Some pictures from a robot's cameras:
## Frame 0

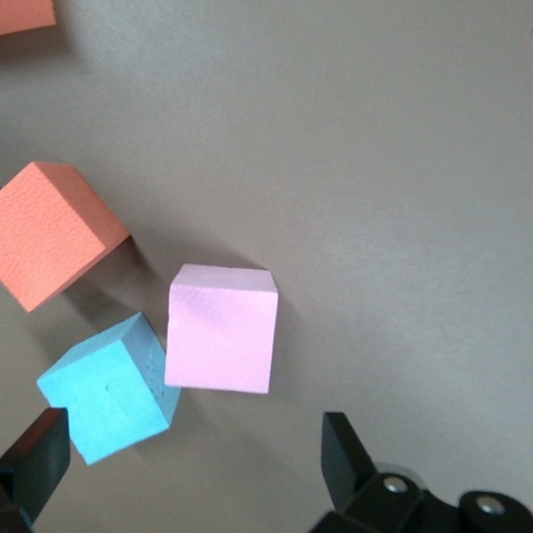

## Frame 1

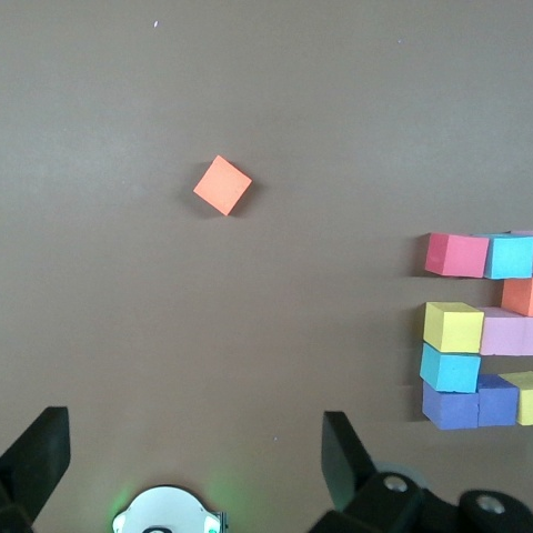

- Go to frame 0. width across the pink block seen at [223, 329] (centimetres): 6.0
